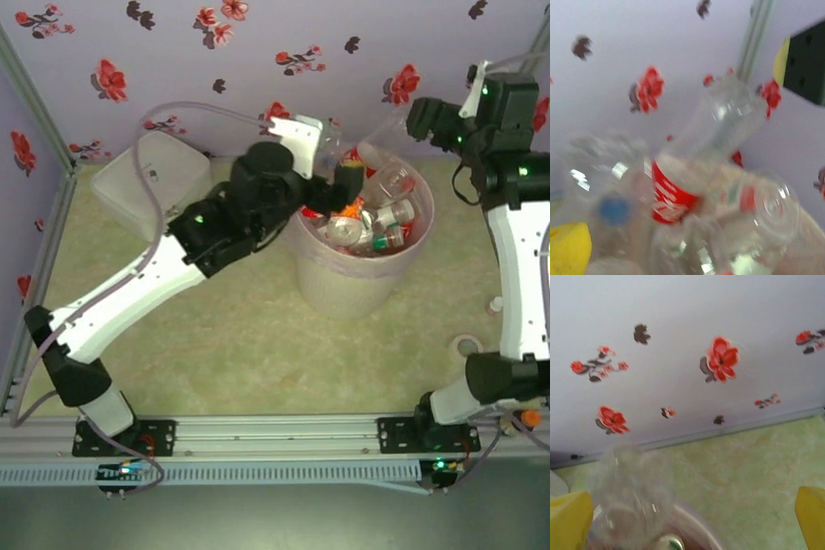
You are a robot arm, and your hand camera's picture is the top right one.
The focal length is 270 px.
**Sideways, where's the red-labelled bottle at (671, 188) compared to the fingertips? Answer in inches. Leave out the unit. Use signs: + is right.**
-1.4

**Would a 4 inches advance of the TCP along its approach vector fall short of the red-labelled bottle at (671, 188)?**
yes

